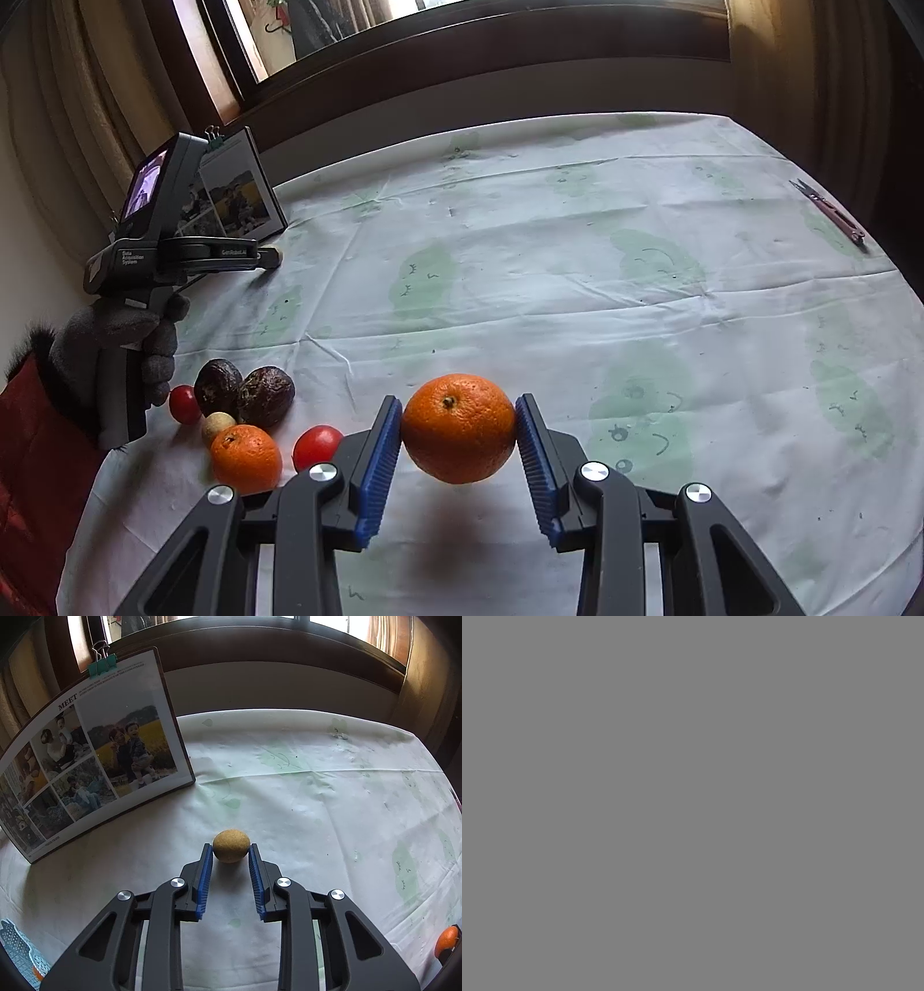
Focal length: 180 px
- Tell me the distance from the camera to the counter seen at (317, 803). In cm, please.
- 15.7 cm or so.
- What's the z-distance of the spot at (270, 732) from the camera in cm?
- Around 22.2 cm.
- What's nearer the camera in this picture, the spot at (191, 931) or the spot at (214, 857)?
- That's the spot at (191, 931).
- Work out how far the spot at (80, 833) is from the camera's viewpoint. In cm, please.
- Roughly 15.3 cm from the viewpoint.
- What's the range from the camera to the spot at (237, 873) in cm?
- I'd estimate 12.8 cm.
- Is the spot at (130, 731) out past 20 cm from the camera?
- no
